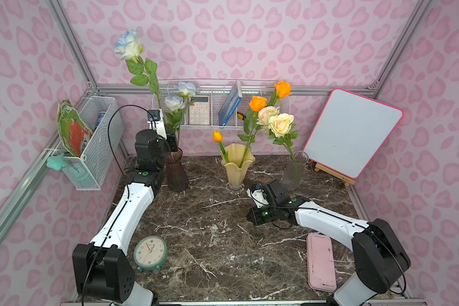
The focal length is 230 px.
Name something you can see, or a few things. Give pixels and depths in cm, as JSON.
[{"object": "teal hook toy", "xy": [57, 162], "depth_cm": 63.7}, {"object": "green red paper fan", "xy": [74, 132], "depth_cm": 76.9}, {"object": "pink-framed whiteboard", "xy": [346, 135], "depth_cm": 92.6}, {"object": "yellow flower-shaped vase", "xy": [235, 173], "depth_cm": 94.0}, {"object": "wooden easel stand", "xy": [347, 181], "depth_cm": 108.0}, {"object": "blue book", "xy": [229, 108], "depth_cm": 91.3}]
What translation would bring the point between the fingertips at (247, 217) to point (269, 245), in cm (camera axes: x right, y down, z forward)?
8.7, 11.6, 1.5
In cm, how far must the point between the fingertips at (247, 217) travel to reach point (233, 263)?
18.4
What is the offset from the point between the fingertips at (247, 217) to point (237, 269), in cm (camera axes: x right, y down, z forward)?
-4.3, 18.6, -4.5
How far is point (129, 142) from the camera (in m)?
1.20
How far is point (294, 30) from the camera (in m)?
0.82
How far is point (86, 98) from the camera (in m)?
0.89
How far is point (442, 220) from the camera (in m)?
0.73
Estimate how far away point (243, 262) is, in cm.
86.6
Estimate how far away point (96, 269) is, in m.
0.46
